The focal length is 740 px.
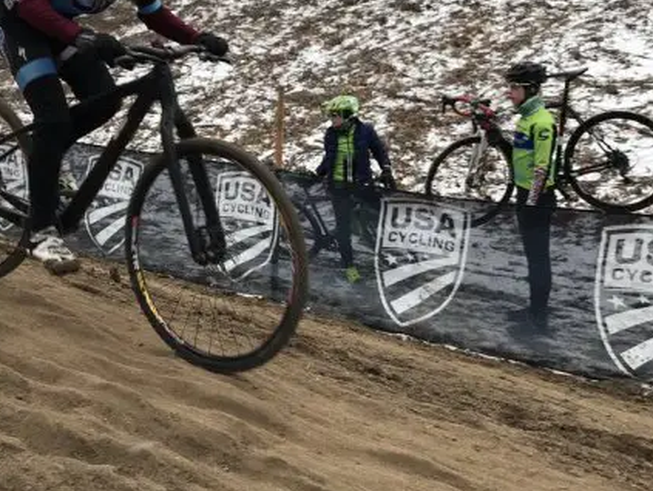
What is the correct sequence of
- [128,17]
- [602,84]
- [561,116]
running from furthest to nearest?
[128,17], [602,84], [561,116]

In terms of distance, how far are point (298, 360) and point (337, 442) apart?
1338 mm

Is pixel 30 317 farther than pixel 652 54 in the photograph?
No

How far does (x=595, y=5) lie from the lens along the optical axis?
15268 millimetres

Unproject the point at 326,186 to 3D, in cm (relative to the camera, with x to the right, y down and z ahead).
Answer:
(-1, -56, 692)

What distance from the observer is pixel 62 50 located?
3822mm

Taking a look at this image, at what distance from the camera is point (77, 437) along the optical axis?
110 inches

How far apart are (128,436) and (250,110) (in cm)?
1158

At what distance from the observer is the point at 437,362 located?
5484mm

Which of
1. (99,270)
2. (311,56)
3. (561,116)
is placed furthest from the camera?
(311,56)

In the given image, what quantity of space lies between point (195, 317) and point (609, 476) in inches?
88.8

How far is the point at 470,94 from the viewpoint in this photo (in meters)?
13.2

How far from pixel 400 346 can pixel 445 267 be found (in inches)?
32.2

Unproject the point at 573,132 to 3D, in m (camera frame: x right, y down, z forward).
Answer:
(3.09, -1.45, 9.71)

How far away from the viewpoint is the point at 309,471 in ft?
9.96

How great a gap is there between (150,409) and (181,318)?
2.93 feet

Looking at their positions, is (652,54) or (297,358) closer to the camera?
(297,358)

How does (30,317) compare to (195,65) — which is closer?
(30,317)

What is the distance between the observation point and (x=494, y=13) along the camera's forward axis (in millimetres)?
15995

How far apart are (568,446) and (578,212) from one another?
230 centimetres

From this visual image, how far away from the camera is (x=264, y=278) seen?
5864 millimetres

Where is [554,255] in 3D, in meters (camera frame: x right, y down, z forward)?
(1.75, 0.06, 6.03)

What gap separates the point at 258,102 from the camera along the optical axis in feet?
46.7
